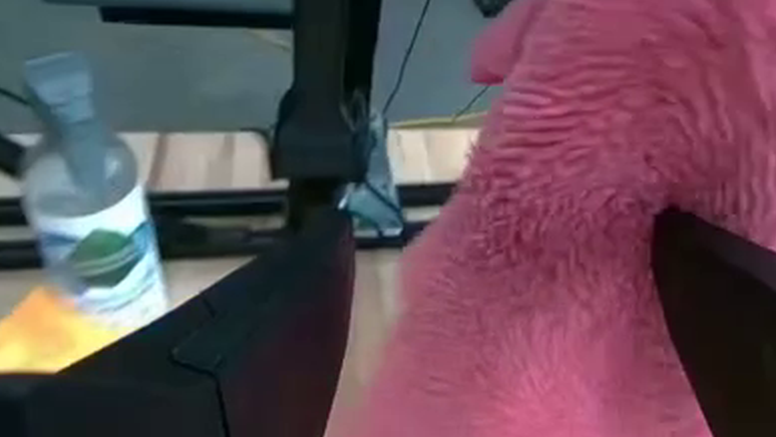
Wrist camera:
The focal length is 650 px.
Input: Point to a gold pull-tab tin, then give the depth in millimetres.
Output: There isn't a gold pull-tab tin in this view.
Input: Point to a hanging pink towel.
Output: 640,109
